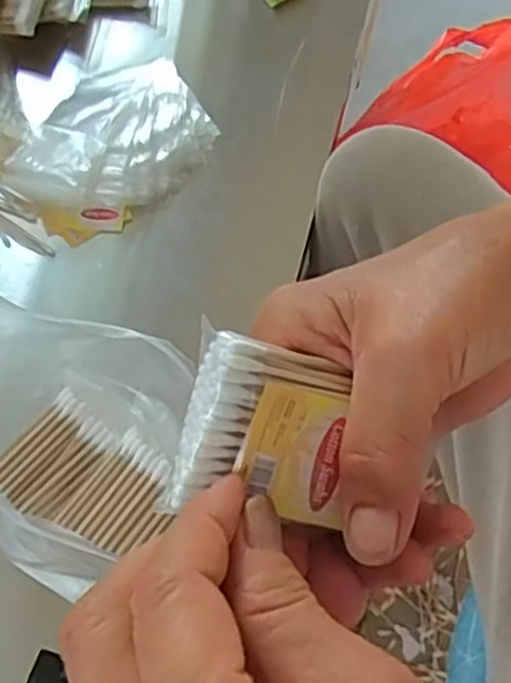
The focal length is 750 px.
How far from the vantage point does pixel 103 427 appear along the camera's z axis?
381 mm

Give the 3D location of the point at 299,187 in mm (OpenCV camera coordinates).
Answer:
(36, -127, 613)

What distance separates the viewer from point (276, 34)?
0.640 meters

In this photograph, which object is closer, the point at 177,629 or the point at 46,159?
the point at 177,629

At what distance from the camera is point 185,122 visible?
0.591 m

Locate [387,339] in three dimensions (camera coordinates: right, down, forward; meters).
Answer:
(0.038, -0.001, 0.216)

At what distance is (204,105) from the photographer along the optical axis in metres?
0.613

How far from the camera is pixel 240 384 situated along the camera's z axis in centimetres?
21.9

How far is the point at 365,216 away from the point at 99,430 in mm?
256

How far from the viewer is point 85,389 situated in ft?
1.261

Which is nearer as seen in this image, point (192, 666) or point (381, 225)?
point (192, 666)

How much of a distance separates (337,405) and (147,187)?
1.257 feet

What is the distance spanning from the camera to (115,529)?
1.172 ft

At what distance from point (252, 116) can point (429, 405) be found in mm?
456

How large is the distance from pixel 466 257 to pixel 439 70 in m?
0.676

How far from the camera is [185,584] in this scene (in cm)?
17.5

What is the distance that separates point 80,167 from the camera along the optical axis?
1.830 ft

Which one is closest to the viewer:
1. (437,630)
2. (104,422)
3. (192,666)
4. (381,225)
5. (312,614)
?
(192,666)

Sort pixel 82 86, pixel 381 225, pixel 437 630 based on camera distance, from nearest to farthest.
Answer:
1. pixel 381 225
2. pixel 82 86
3. pixel 437 630

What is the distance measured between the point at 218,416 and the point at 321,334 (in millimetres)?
41

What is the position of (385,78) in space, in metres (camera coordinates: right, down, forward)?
(0.235, -0.476, 1.326)

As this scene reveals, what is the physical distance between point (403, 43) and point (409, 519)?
1.250m

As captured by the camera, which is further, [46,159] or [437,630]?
[437,630]
